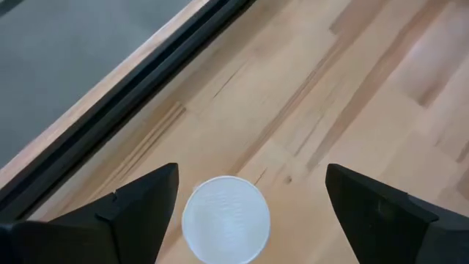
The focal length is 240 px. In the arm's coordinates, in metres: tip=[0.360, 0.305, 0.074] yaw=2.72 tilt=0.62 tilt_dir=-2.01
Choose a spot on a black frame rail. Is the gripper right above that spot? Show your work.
Black frame rail: at (139, 81)
Spot straight below the gripper: (255, 178)
Error right in the picture ≈ -0.088 m
Error up in the picture ≈ 0.083 m
Picture right, in the arm's axes = (cos(yaw), sin(yaw)) = (cos(2.72), sin(2.72)) = (-0.912, 0.409)
Picture up, in the arm's axes = (-sin(yaw), cos(yaw)) = (-0.409, -0.912)
Move = error right × picture right + error up × picture up = -0.088 × (-0.912, 0.409) + 0.083 × (-0.409, -0.912) = (0.046, -0.112) m
Target = tip + move = (0.360, 0.305) + (0.046, -0.112) = (0.406, 0.193) m
Distance to move = √(0.046² + (-0.112)²) = 0.121 m
Lined up (within 0.02 m)? 0.121 ≥ 0.02, so no
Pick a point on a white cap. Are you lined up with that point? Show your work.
White cap: at (225, 218)
Spot straight below the gripper: (255, 178)
Error right in the picture ≈ -0.015 m
Error up in the picture ≈ -0.020 m
Picture right, in the arm's axes = (cos(yaw), sin(yaw)) = (cos(2.72), sin(2.72)) = (-0.912, 0.409)
Picture up, in the arm's axes = (-sin(yaw), cos(yaw)) = (-0.409, -0.912)
Move = error right × picture right + error up × picture up = -0.015 × (-0.912, 0.409) + (-0.020) × (-0.409, -0.912) = (0.022, 0.012) m
Target = tip + move = (0.360, 0.305) + (0.022, 0.012) = (0.382, 0.317) m
Distance to move = √(0.022² + 0.012²) = 0.025 m
Lined up (within 0.02 m)? 0.025 ≥ 0.02, so no
